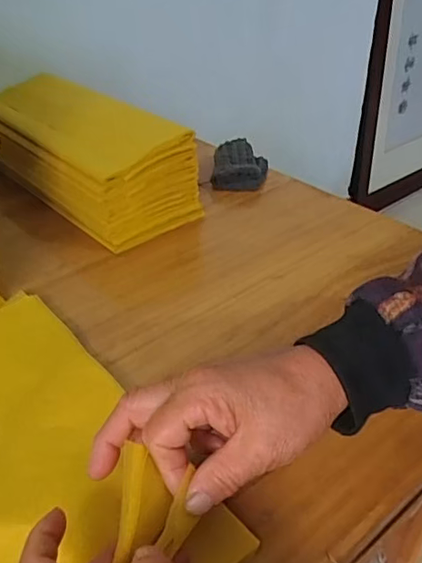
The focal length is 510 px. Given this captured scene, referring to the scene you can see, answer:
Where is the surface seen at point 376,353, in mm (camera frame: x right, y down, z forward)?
(92, 40, 285)

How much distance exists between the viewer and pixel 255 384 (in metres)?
0.265

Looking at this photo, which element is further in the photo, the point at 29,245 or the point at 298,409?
the point at 29,245

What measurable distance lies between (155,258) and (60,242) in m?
0.114

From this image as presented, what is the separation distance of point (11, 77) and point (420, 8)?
42.11 inches

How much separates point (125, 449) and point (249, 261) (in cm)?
28.1

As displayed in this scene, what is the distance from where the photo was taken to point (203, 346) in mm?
420

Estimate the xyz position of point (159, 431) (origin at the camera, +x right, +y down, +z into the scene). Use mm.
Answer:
(-27, 79, 269)

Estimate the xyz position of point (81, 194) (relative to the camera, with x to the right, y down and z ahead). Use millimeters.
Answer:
(-135, -90, 536)

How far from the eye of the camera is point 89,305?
0.465 metres

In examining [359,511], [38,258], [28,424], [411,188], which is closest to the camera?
[359,511]

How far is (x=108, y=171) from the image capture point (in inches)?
19.71

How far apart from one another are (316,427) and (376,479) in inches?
3.38

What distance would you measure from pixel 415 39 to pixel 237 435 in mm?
1424

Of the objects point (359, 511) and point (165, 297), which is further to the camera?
point (165, 297)

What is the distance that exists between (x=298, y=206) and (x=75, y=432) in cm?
38.1

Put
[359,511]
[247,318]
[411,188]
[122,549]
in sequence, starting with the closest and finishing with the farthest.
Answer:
[122,549]
[359,511]
[247,318]
[411,188]

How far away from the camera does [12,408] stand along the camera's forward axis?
356 mm

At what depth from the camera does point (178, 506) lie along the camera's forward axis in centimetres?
26.9

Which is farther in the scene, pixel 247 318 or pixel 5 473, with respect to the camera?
pixel 247 318

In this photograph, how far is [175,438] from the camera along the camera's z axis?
269 mm

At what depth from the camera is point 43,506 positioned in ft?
0.970

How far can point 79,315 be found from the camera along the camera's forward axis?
17.83 inches
